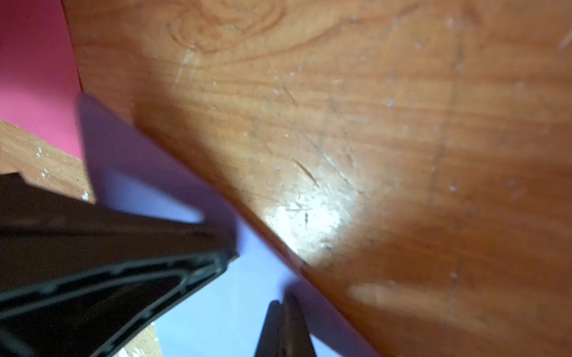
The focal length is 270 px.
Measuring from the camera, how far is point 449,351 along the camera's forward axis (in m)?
0.077

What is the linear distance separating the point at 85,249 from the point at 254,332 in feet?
0.243

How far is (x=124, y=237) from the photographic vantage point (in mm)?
86

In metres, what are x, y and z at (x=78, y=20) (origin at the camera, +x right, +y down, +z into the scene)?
(-0.094, -0.067, 0.116)

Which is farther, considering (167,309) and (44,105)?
(44,105)

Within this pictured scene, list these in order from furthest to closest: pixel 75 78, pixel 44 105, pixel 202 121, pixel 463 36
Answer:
pixel 44 105 > pixel 75 78 > pixel 202 121 > pixel 463 36

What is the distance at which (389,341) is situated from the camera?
8.7 cm

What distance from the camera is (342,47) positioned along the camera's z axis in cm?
6.4

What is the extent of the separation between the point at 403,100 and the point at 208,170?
7.3 centimetres

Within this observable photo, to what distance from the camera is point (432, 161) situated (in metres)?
0.063

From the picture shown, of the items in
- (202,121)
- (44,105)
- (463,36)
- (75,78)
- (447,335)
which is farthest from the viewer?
(44,105)

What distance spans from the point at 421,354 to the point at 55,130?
218 mm

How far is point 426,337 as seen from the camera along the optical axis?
0.079 metres

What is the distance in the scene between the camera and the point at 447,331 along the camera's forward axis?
0.075m

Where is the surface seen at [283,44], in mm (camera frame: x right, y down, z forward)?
(-1, -34, 71)

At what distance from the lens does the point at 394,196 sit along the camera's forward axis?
0.070 meters

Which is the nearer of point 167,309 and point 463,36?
point 463,36

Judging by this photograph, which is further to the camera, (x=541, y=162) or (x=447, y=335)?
(x=447, y=335)

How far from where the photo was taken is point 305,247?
0.092 meters

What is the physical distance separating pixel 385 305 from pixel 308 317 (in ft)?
0.095

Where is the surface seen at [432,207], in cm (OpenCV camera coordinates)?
(3.6, 0.6, 6.6)

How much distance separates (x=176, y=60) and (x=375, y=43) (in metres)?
0.069

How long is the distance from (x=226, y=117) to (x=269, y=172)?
23mm
